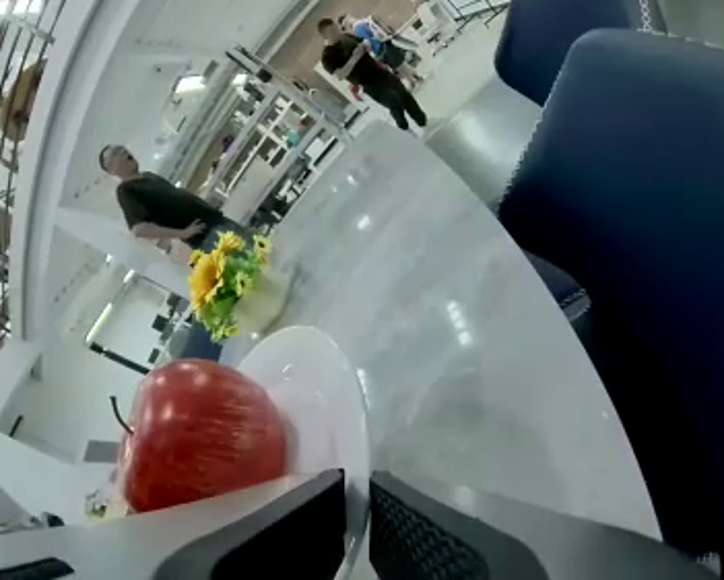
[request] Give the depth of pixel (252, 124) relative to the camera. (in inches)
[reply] 89.2 in
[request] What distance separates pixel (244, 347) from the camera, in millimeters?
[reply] 635 mm
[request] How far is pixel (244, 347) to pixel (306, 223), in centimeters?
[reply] 33.7 cm
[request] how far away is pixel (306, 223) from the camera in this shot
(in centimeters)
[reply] 76.7 cm
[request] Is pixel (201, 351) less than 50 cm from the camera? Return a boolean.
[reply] false
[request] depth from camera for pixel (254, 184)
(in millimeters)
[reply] 2613 mm
